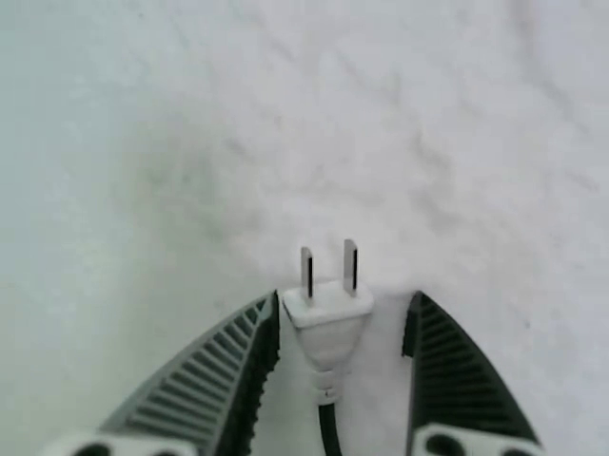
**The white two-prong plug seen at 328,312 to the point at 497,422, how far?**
roughly 5 centimeters

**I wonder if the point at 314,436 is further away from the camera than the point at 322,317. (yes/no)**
yes

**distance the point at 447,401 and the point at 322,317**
roughly 4 centimeters

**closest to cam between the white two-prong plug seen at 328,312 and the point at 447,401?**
the point at 447,401

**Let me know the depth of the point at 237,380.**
roughly 10 centimeters

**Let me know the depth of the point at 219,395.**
roughly 9 centimeters

